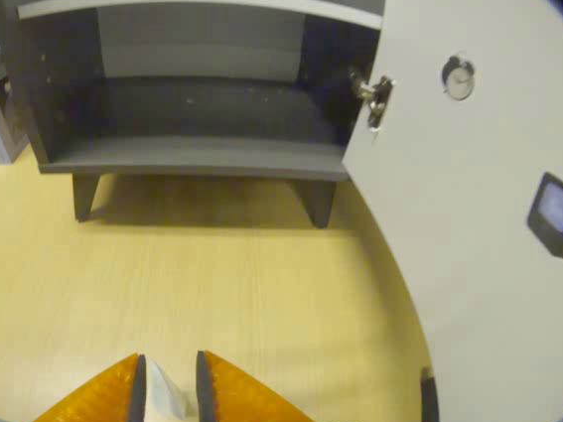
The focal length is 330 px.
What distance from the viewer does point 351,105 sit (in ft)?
1.244

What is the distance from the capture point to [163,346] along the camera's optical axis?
11.25 inches

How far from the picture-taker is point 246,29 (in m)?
0.504

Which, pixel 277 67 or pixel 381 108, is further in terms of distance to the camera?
pixel 277 67

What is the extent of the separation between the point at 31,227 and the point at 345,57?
50.3 cm

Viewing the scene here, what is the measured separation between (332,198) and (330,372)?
9.65 inches

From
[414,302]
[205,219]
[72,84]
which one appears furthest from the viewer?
[205,219]

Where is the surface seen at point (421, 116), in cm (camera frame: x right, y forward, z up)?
(11.9, 23.7, 8.5)

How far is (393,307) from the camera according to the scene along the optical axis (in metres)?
0.395

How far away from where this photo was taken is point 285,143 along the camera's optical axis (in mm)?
386

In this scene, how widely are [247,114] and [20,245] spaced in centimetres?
37.4

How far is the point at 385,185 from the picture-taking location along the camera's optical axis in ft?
0.945

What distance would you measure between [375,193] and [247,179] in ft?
0.878

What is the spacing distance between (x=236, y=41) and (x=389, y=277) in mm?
505

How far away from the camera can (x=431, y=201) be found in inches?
9.13

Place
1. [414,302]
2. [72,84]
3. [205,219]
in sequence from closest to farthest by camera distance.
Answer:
[414,302], [72,84], [205,219]

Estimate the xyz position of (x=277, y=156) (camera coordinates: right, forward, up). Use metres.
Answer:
(-0.002, 0.359, 0.069)

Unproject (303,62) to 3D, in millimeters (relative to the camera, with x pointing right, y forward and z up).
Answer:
(63, 554, 314)

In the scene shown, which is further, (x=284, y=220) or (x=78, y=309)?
(x=284, y=220)

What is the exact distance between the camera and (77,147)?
0.306m

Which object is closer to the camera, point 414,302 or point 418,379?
point 414,302

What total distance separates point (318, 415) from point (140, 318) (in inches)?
8.85

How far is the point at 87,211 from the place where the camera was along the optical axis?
14.92 inches
